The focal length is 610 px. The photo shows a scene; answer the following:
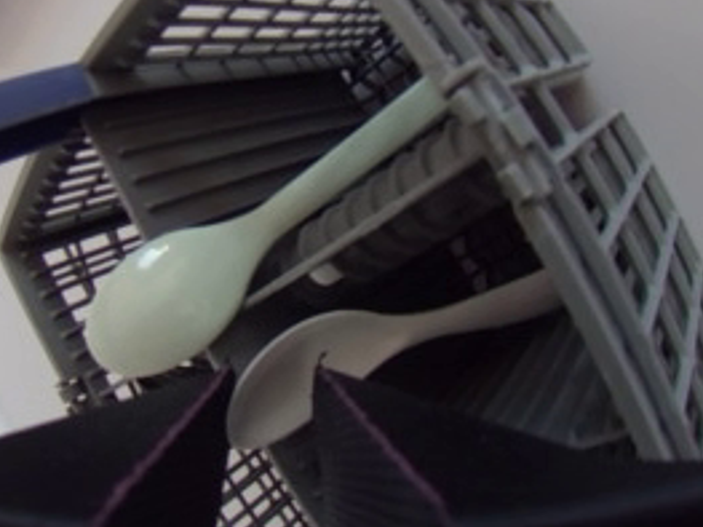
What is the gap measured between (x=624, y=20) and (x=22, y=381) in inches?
20.47

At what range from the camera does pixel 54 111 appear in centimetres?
11.8

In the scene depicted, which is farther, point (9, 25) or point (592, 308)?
point (9, 25)

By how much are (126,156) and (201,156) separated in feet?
0.064

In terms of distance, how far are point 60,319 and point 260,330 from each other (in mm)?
78

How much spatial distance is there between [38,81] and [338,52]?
98 millimetres

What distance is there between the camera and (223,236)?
0.415ft

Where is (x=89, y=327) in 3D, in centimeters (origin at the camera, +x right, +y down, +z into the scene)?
(-5.6, 1.4, 12.1)

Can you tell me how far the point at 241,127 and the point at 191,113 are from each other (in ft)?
0.049

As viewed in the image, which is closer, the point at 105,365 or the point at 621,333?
the point at 621,333

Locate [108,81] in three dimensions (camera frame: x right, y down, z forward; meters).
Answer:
(-0.056, -0.042, 0.129)

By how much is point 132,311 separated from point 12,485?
7.6 centimetres

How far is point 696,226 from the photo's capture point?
17.0 cm

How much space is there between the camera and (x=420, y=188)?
0.354 feet

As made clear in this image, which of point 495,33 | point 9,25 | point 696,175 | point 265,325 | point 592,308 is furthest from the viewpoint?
point 9,25

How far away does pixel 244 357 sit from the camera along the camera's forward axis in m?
0.126

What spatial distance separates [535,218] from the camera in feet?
0.275

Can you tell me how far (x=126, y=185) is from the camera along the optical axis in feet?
0.420

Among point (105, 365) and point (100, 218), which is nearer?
point (105, 365)

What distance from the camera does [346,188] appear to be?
120 millimetres

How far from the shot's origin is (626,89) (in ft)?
0.556

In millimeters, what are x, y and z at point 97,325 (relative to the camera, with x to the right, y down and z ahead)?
(-53, 14, 120)

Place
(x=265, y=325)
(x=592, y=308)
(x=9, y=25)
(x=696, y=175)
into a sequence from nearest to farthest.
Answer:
1. (x=592, y=308)
2. (x=265, y=325)
3. (x=696, y=175)
4. (x=9, y=25)
